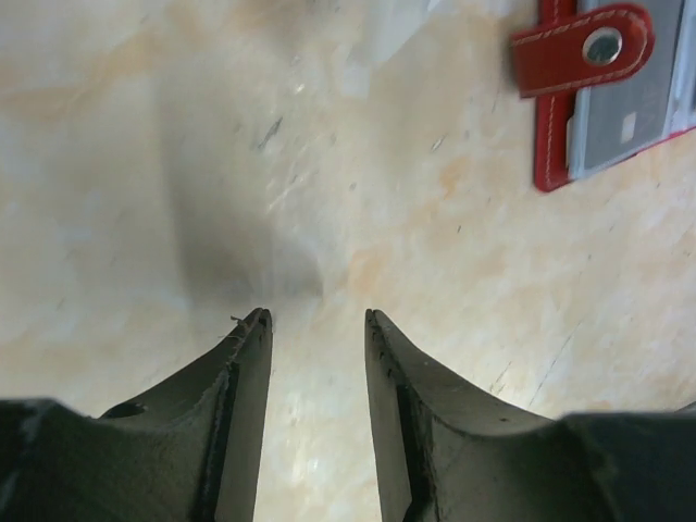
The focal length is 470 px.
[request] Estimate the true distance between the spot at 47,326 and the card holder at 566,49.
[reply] Straight line: 17.2 cm.
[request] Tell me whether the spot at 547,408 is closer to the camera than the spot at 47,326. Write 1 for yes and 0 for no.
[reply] 0
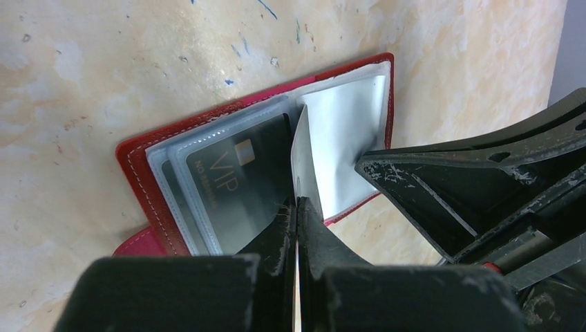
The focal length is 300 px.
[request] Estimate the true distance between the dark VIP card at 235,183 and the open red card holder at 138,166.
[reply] Straight line: 4.2 cm.
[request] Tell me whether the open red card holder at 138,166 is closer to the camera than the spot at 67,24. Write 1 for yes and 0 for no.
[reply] 0
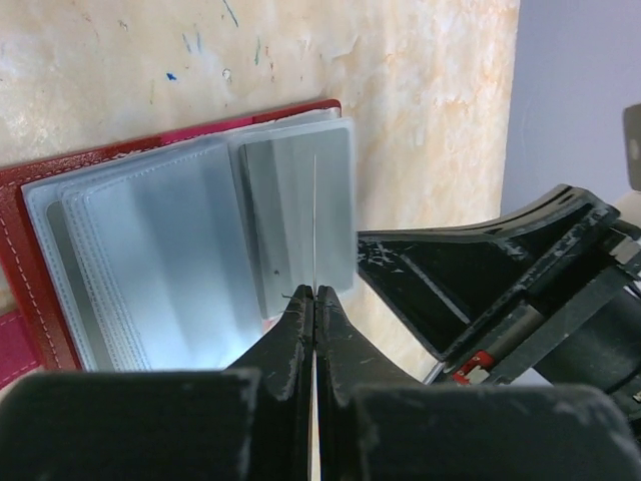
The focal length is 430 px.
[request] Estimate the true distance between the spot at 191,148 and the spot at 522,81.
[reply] Straight line: 42.6 cm.
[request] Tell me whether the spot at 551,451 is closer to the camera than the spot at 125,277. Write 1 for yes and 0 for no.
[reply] 1
